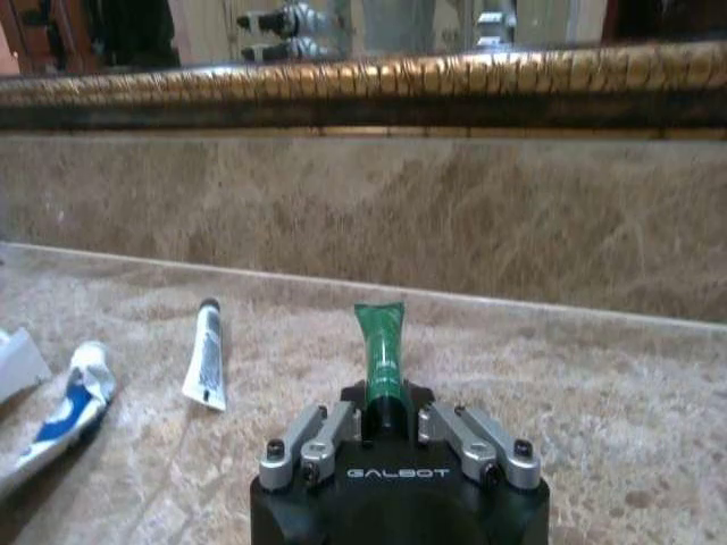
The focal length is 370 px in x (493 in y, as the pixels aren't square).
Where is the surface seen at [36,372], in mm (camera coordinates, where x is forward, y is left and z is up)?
(321, 289, -61)

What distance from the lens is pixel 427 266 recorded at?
0.389 meters

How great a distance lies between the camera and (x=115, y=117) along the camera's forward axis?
43.5cm

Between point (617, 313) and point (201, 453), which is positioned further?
point (617, 313)

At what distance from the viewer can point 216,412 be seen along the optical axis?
0.947 feet

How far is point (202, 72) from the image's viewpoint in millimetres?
378

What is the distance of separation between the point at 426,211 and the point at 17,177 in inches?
22.71

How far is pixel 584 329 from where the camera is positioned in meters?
0.336

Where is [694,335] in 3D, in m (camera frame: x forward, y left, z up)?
(0.321, -0.288, -0.036)

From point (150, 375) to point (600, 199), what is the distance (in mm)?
414

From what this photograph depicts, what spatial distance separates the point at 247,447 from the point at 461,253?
0.240 metres

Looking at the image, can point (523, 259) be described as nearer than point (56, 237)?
Yes

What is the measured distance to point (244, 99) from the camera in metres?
0.377

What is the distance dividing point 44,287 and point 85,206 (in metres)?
0.095

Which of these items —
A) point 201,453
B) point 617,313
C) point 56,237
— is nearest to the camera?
point 201,453

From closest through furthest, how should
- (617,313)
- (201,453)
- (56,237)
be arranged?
1. (201,453)
2. (617,313)
3. (56,237)

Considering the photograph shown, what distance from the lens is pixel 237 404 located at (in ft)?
0.961

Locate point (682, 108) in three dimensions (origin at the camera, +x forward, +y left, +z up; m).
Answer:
(0.283, -0.245, 0.100)

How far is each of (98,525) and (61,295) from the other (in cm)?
31.4

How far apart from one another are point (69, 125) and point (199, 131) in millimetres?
193

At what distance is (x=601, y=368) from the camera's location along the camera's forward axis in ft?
0.982

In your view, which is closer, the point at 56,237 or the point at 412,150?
the point at 412,150

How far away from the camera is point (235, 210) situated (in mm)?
434
